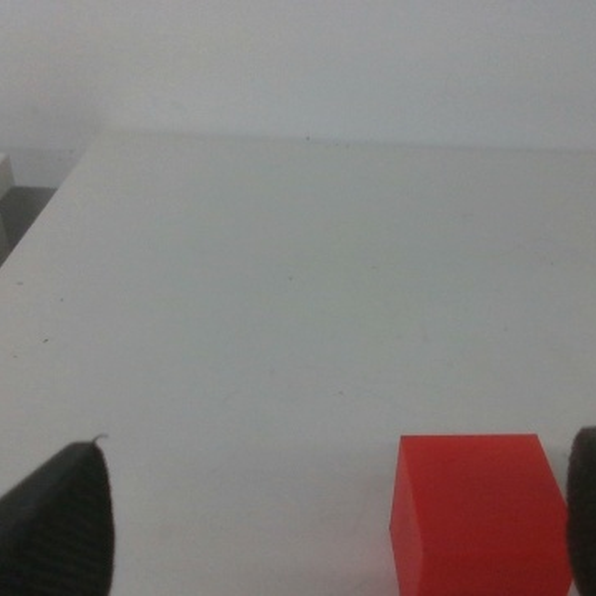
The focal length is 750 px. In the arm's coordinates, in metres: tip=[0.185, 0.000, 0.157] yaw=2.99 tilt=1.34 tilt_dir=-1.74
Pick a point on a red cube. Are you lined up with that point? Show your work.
Red cube: pixel (477, 504)
Where the gripper would land if it went straight down: below the picture
Gap right in the picture ≈ 0.051 m
Gap up in the picture ≈ 0.076 m
Picture right, in the arm's axes = (cos(yaw), sin(yaw)) = (cos(2.99), sin(2.99)) = (-0.989, 0.151)
Picture up, in the arm's axes = (-sin(yaw), cos(yaw)) = (-0.151, -0.989)
Move = gap right × picture right + gap up × picture up = 0.051 × (-0.989, 0.151) + 0.076 × (-0.151, -0.989) = (-0.062, -0.067) m
Goal = tip + move = (0.185, 0.000) + (-0.062, -0.067) = (0.123, -0.067) m
Length of the move = √((-0.062)² + (-0.067)²) = 0.091 m
Lined up (within 0.02 m)? 0.091 ≥ 0.02, so no
